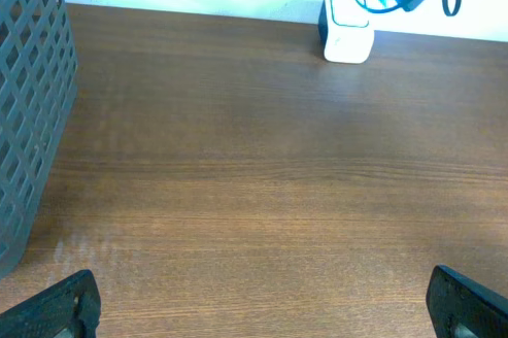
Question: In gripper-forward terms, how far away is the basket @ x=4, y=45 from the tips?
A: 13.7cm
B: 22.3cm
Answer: B: 22.3cm

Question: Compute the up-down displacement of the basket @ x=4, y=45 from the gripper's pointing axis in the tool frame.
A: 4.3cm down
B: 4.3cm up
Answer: B: 4.3cm up

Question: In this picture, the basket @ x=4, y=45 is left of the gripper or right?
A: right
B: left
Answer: B: left

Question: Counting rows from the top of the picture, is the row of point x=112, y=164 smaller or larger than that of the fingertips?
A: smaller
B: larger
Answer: A: smaller

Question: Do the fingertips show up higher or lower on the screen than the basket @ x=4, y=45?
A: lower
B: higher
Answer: A: lower

